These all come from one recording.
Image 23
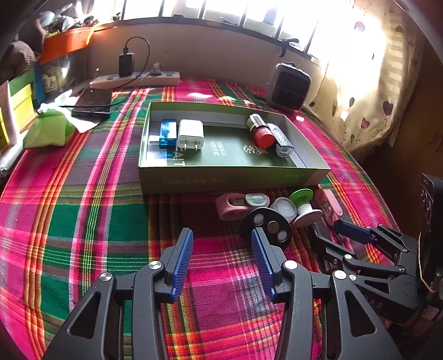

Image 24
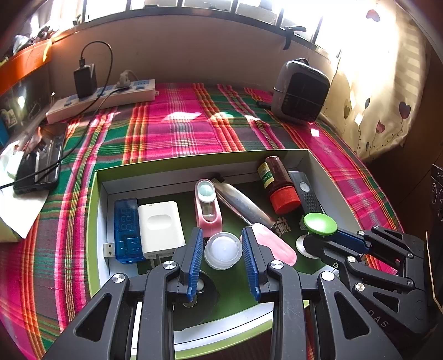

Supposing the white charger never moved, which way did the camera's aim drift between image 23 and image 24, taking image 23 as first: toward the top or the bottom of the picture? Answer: the top
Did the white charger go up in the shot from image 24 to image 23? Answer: yes
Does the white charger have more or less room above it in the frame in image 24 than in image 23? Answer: more
